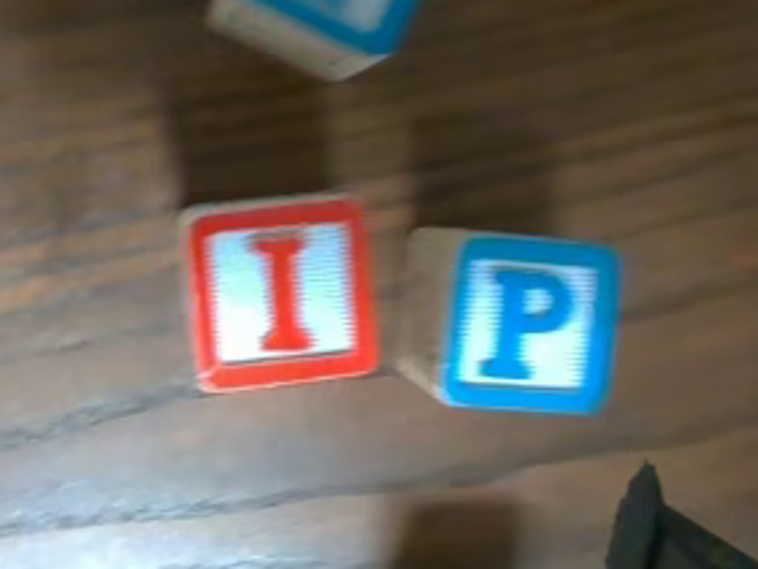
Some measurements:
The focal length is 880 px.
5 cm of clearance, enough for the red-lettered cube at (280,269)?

yes

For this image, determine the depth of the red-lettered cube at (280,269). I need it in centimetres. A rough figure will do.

15

